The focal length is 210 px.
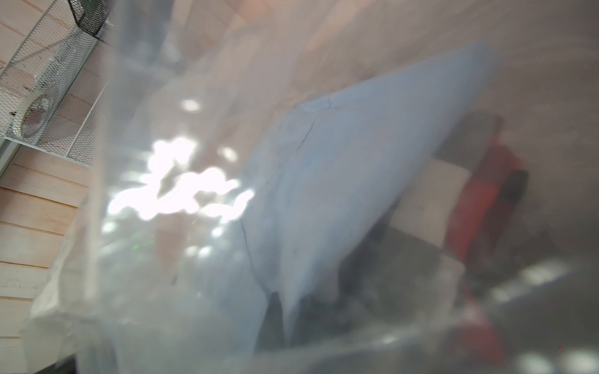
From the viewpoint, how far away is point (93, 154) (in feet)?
1.61

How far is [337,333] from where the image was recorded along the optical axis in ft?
0.44

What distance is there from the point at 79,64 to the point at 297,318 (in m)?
0.68

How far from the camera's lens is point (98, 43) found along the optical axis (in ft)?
1.63

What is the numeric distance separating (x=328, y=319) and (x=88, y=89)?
67.6cm

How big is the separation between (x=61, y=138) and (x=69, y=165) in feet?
0.23

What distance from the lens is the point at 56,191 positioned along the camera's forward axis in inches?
19.50

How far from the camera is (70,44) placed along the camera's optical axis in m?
0.46

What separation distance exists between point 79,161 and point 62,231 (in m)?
0.17

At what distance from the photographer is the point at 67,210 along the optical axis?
1.663 feet

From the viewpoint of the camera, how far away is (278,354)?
136 millimetres

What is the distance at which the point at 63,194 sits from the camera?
0.50 meters

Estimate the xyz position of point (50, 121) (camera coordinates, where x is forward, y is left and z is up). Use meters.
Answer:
(0.457, 0.518, 0.130)

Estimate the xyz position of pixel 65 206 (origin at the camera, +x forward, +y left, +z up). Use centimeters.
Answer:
(50.5, 53.5, -4.9)

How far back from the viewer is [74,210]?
51.5cm

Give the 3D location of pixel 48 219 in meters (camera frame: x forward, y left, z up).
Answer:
(0.489, 0.560, -0.077)
